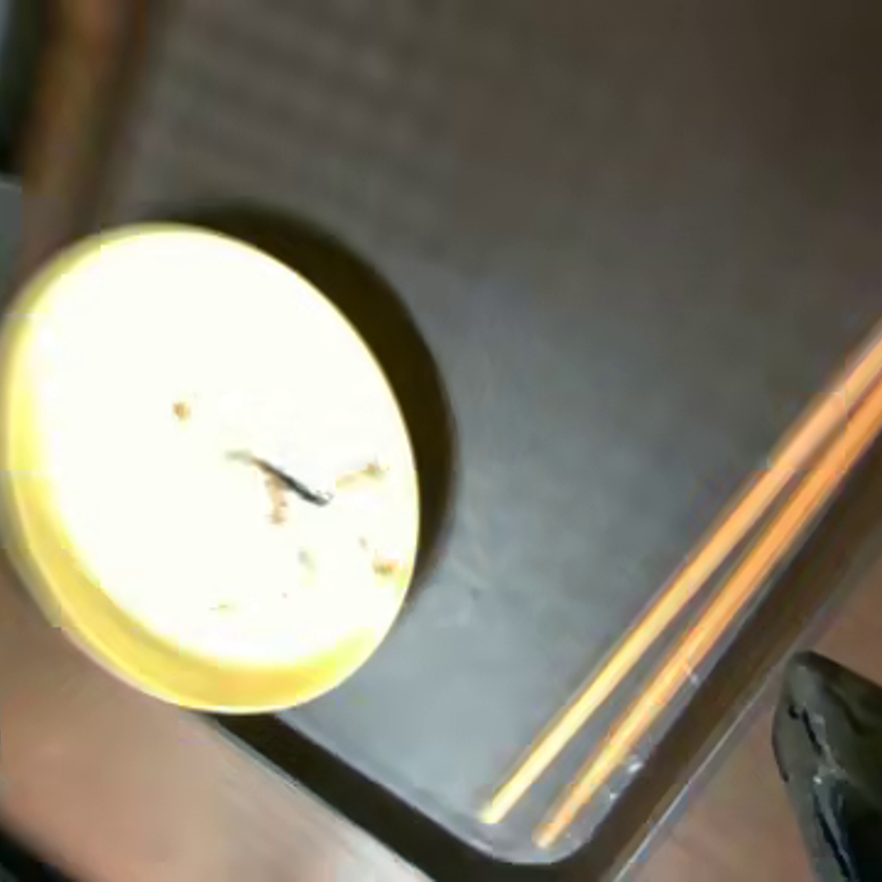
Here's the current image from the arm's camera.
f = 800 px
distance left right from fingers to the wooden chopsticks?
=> To be in line with the wooden chopsticks, the fingertips should slide 12.4 centimetres to the right.
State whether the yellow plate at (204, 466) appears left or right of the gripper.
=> From the hand's current position, the yellow plate is to the left.
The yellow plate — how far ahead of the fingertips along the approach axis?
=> Measured along the approach axis, the fingertips are short of the yellow plate by 21.0 centimetres.
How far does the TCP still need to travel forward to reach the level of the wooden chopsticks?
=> Measured along the approach axis, the fingertips are short of the wooden chopsticks by 13.8 centimetres.
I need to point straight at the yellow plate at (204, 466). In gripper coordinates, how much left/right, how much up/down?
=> To center the yellow plate at (204, 466) on the tool axis, the gripper moves 6.6 centimetres to the left and 7.0 centimetres down.
